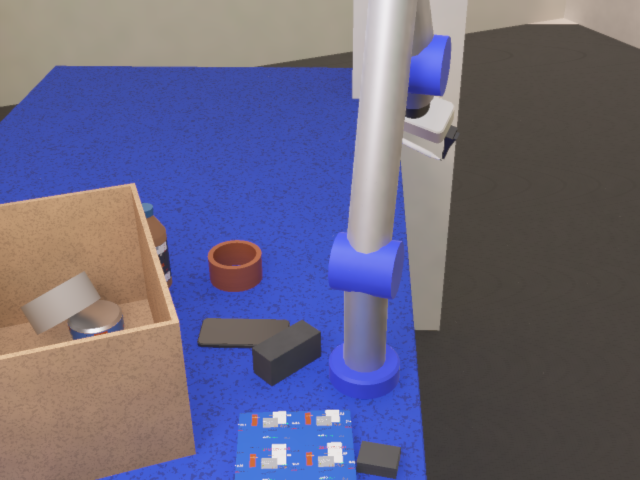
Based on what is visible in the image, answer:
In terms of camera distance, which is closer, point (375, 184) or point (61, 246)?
point (375, 184)

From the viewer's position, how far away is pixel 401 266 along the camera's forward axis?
3.630 ft

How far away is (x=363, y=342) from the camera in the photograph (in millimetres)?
1126

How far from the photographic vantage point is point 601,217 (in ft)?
10.28

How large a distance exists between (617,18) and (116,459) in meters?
4.75

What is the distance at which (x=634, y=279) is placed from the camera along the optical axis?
2.77 meters

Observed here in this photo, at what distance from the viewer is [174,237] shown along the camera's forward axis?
60.78 inches

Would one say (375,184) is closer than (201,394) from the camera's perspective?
Yes

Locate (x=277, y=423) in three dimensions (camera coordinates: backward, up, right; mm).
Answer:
(-1096, -250, -58)

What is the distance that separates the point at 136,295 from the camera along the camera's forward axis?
1.36 metres

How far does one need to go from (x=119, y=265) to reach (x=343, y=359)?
411mm

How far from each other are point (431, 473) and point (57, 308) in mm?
1203

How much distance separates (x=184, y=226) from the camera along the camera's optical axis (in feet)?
5.18

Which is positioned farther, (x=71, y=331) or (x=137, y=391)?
(x=71, y=331)

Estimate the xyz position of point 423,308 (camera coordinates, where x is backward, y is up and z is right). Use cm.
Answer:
(-249.3, -21.3, 32.1)

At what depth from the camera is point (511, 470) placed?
6.720ft

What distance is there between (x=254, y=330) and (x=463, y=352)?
1300mm
